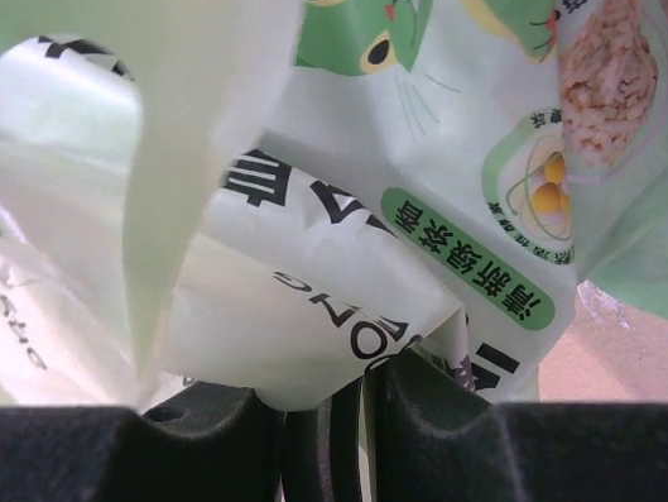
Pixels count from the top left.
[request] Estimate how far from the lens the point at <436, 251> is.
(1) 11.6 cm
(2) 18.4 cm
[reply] 1
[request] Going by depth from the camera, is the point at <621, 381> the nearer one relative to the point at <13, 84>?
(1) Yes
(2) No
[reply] 2
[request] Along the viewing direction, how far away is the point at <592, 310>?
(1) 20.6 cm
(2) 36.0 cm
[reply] 1
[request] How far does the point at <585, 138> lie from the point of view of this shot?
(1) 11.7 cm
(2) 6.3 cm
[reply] 1
